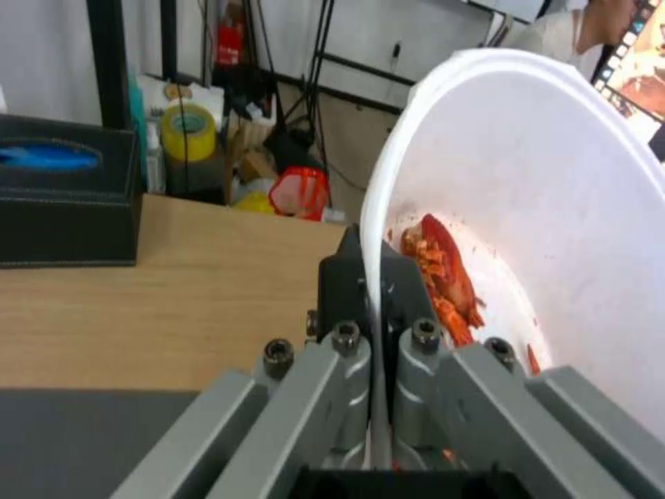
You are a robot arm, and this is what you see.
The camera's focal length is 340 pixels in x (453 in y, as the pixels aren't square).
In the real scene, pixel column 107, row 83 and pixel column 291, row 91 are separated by 234.5 cm, point to point.
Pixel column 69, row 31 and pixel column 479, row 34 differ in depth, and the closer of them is pixel column 69, row 31.
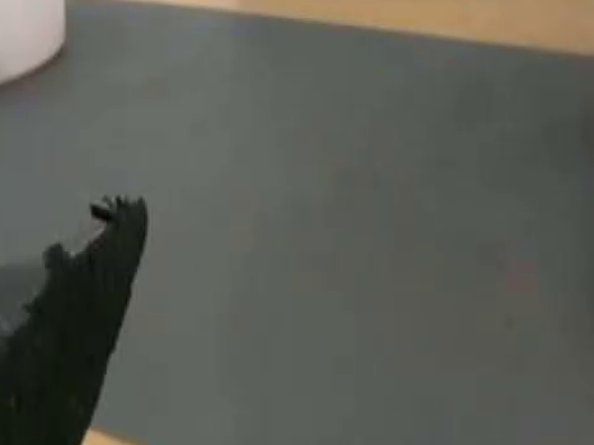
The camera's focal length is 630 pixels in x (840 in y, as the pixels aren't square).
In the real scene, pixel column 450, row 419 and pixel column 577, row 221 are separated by 14.8 cm, point to point.
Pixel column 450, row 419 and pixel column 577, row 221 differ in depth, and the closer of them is pixel column 450, row 419.
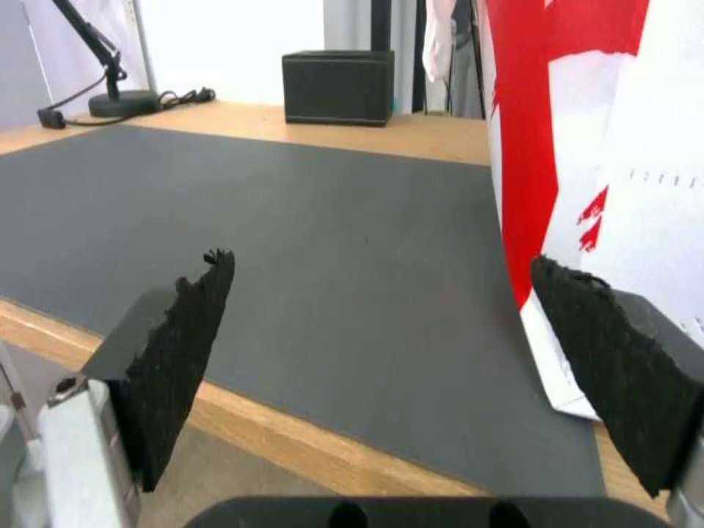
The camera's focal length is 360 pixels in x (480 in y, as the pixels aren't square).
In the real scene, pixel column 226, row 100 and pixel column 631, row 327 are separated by 97.1 cm, point to point.
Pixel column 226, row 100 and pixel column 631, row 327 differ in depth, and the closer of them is pixel column 631, row 327.
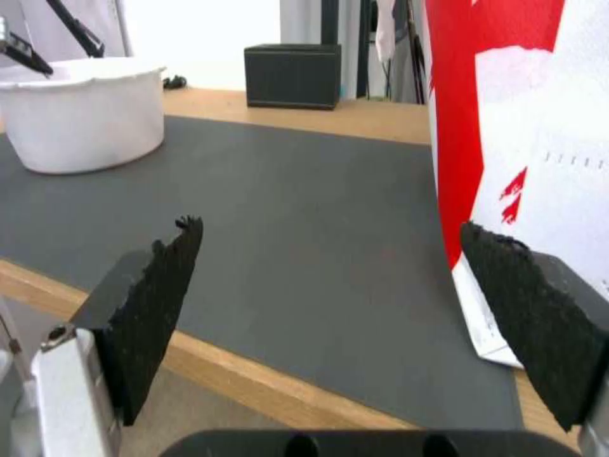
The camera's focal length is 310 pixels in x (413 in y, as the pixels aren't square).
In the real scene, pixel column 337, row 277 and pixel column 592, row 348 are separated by 21.4 cm, point to point.
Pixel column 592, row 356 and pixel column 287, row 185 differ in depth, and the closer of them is pixel column 592, row 356.
